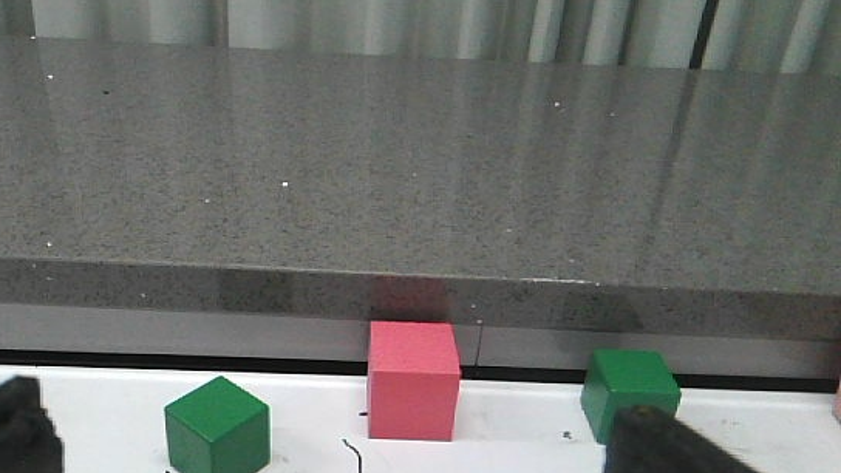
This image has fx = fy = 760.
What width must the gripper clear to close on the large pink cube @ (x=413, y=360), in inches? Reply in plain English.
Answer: Measured across, the large pink cube @ (x=413, y=360) comes to 2.4 inches.
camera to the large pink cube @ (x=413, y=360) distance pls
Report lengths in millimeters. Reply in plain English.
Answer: In camera coordinates, the large pink cube @ (x=413, y=360) has a depth of 515 millimeters.
